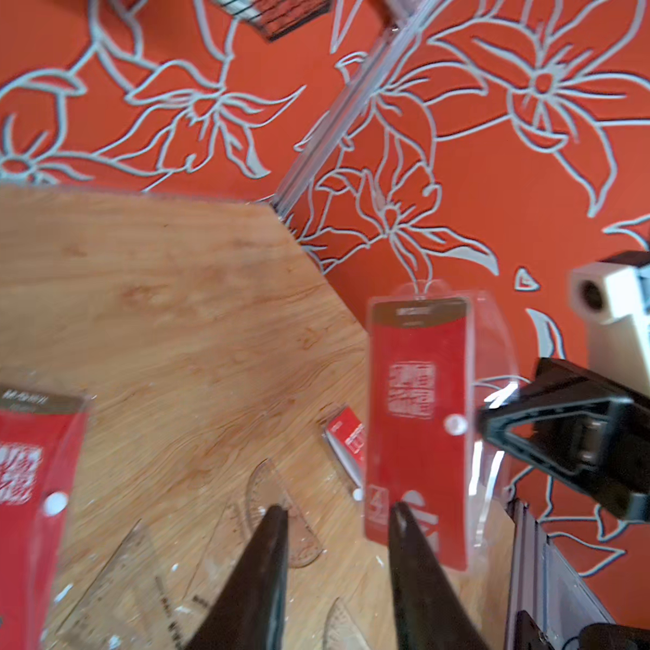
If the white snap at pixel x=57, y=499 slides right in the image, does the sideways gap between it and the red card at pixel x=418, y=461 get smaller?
yes

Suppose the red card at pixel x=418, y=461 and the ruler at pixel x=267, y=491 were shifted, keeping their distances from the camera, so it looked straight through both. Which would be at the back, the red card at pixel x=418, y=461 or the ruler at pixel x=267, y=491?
the ruler

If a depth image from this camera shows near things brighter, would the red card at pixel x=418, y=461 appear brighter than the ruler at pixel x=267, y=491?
yes

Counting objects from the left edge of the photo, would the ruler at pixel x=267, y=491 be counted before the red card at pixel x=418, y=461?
yes

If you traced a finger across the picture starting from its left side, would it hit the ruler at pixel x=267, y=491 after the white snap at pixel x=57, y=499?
yes

